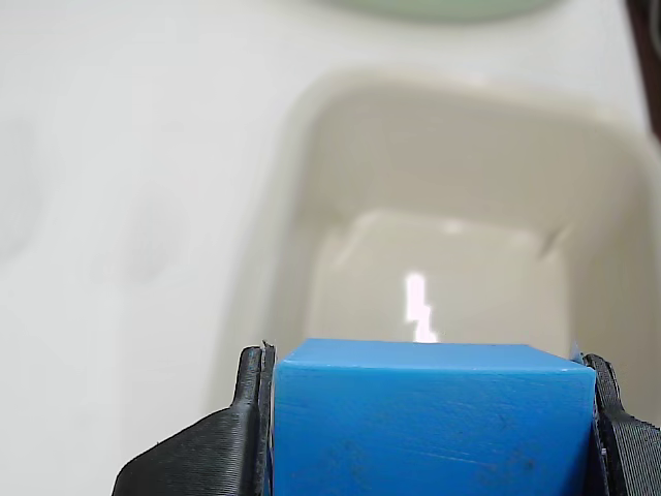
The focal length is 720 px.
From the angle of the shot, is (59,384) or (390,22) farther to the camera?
(390,22)

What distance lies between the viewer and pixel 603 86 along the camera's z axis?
0.499 m

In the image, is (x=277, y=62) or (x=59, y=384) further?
(x=277, y=62)

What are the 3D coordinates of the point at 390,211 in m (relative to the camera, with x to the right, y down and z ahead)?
(0.024, -0.023, 0.424)

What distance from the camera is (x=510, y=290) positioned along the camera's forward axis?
41.2cm

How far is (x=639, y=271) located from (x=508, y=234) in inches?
3.95

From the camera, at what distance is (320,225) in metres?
0.404

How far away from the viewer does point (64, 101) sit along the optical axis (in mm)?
456

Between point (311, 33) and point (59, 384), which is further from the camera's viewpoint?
point (311, 33)

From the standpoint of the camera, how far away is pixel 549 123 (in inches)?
13.83

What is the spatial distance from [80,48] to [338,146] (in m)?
0.245

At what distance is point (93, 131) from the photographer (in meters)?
0.446

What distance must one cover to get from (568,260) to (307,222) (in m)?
0.158

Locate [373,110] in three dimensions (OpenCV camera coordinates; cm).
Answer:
(1.2, -7.2, 35.8)

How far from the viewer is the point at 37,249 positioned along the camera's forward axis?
0.401 metres

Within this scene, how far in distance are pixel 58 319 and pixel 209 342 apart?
0.093 metres

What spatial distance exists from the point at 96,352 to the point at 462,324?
20.9 centimetres

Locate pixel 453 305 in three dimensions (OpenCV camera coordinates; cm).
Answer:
(5.9, 3.1, 40.4)

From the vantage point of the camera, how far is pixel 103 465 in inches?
13.70

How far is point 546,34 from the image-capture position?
52.0 cm

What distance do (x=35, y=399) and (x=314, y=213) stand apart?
194mm
